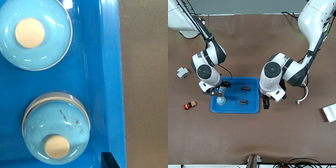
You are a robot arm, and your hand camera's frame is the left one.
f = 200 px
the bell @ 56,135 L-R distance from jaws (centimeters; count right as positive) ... +1.1
